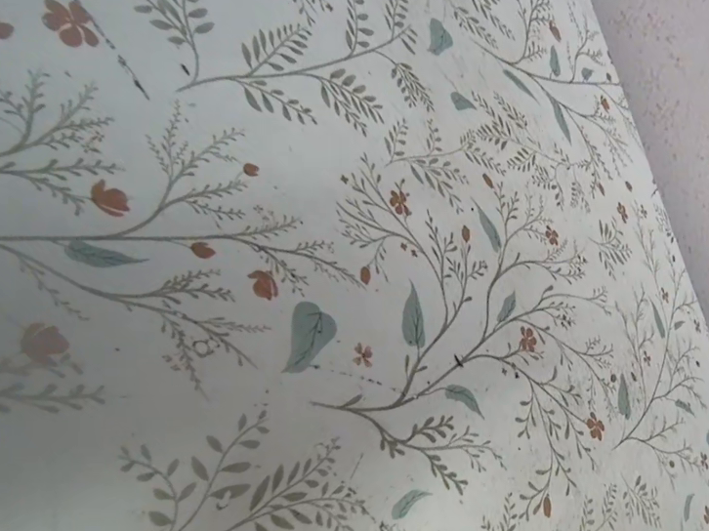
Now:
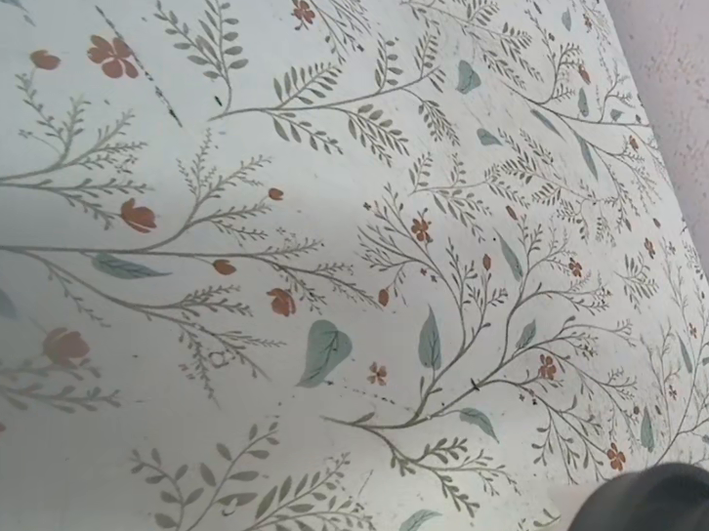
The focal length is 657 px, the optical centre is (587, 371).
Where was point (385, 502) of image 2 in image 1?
[376, 485]
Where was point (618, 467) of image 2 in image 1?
[598, 436]
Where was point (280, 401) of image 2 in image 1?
[268, 389]
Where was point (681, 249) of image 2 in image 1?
[652, 212]
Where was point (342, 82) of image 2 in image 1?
[312, 45]
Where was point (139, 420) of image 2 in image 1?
[126, 416]
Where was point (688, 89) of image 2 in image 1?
[657, 45]
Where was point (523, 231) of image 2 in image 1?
[500, 200]
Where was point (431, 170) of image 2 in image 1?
[406, 138]
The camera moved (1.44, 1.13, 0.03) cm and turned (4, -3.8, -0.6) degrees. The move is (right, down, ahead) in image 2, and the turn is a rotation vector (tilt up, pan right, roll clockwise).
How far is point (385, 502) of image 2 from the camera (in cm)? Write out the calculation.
Match in image 1: (376, 485)
Lens distortion: small, but non-square pixels can throw off triangulation
Depth by eye: about 26.6 cm
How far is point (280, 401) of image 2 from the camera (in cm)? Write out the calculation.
Match in image 1: (268, 389)
Lens distortion: small
With the camera's turn undone = (268, 389) rotated by (-4, 3.8, 0.6) degrees = (319, 431)
Shift in x = 319 - 280 = 39 px
Pixels from centre = 319 - 587 = -268 px
Depth = (focal length * move right - pixels from centre * move ahead) / shift = (657 * 1.44 - (-268) * 0.03) / 39 = (946.08 - (-8.04)) / 39 = 954.12 / 39 = 24.5 cm
